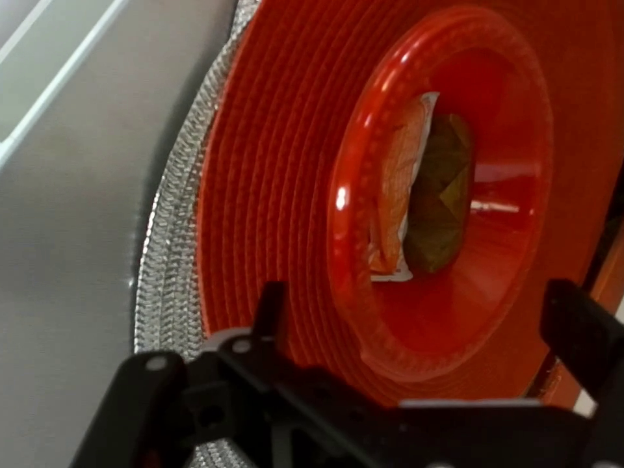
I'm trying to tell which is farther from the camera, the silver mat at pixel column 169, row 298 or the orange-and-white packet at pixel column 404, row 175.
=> the orange-and-white packet
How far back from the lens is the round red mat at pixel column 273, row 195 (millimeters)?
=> ~186mm
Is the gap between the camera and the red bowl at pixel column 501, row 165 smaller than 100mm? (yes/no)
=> no
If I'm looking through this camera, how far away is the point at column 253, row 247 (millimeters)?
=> ~185mm
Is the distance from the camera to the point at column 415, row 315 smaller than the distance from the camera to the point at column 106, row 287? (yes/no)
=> no
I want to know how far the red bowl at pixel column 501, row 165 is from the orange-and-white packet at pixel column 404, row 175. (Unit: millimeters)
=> ~55mm
